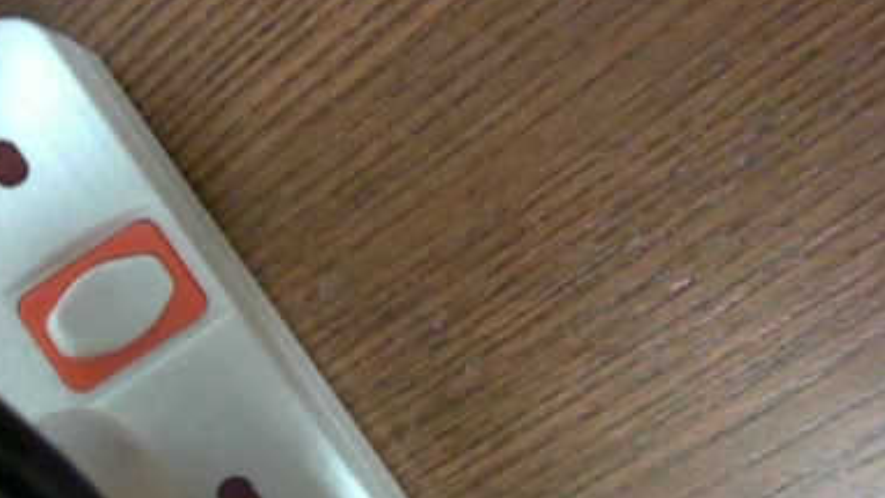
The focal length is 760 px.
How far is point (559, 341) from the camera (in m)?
0.116
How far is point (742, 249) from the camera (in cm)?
11.1
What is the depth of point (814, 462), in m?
0.112
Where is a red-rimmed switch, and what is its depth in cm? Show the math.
Pixel: (119, 299)
Edges: (45, 351), (182, 260)
Size in pixels = sqrt((182 - 45)**2 + (351 - 260)**2) = 164 px
Physical size ~ 2.2 cm
Depth = focal length * physical size / size in pixels = 760 * 2.2 / 164 = 10.2 cm
